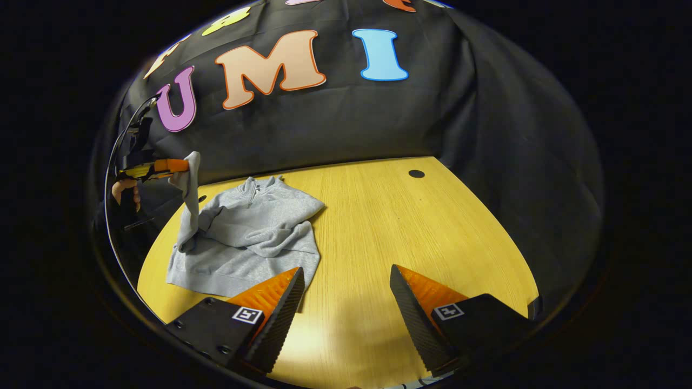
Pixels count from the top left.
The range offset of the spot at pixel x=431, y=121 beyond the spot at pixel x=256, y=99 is 100 millimeters.
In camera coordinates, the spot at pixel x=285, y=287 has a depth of 106 millimeters.
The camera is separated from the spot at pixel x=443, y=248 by 310 millimeters.
